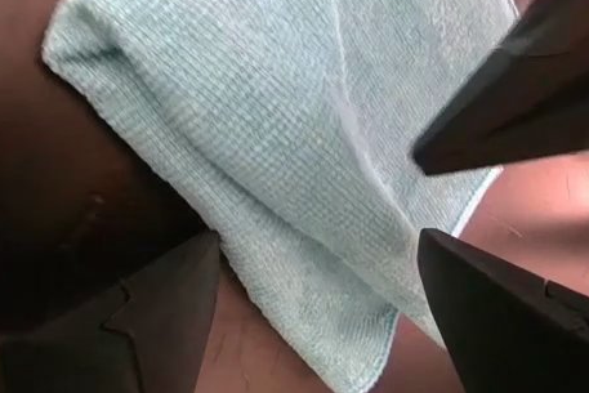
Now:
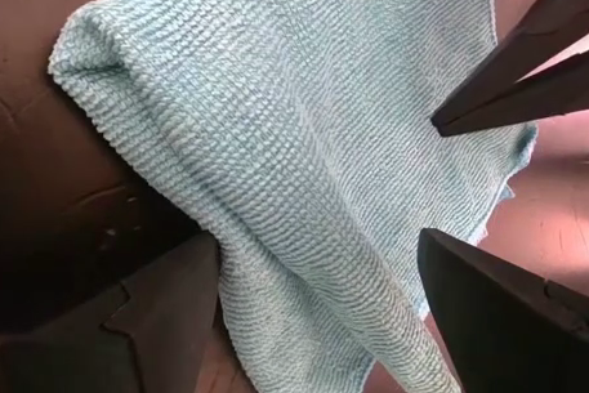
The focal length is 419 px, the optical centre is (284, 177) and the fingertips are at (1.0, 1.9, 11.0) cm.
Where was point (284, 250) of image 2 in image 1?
[298, 219]
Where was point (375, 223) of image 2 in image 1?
[394, 174]
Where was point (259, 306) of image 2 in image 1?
[277, 272]
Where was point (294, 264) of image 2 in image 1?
[308, 231]
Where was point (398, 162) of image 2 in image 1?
[411, 112]
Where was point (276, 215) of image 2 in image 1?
[287, 188]
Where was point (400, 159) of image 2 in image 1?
[412, 109]
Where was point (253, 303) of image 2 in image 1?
[271, 270]
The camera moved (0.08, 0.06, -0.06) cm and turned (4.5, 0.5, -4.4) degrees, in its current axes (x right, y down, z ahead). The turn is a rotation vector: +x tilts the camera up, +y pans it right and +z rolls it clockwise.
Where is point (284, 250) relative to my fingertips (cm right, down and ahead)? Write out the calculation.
In image 1: (298, 219)
Lens distortion: small
Corrected for the turn = (298, 219) rotated by (-4.5, -0.5, 4.4) degrees = (290, 253)
Parallax in x = 290 − 284 = 6 px, too small to triangulate
Estimated depth ≈ 10.6 cm
Right of the camera = (x − centre x) × depth / focal length = (284 − 284) × 10.6 / 419 = 0.0 cm
Down from the camera = (y − centre y) × depth / focal length = (250 − 177) × 10.6 / 419 = 1.8 cm
Offset = (right, down, depth) − fingertips = (0.0, 1.8, 10.6) − (1.0, 1.9, 11.0) = (-1.0, -0.1, -0.4) cm
If I closed now, would that point be between the fingertips? yes
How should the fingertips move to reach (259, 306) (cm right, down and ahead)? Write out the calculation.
In image 1: (277, 272)
Lens distortion: small
Corrected for the turn = (277, 272) rotated by (-4.5, -0.5, 4.4) degrees = (264, 306)
Parallax in x = 264 − 259 = 5 px, too small to triangulate
Estimated depth ≈ 11.1 cm
Right of the camera = (x − centre x) × depth / focal length = (259 − 284) × 11.1 / 419 = -0.7 cm
Down from the camera = (y − centre y) × depth / focal length = (306 − 177) × 11.1 / 419 = 3.4 cm
Offset = (right, down, depth) − fingertips = (-0.7, 3.4, 11.1) − (1.0, 1.9, 11.0) = (-1.7, 1.5, 0.1) cm
If I closed now, would that point be between the fingertips? maybe
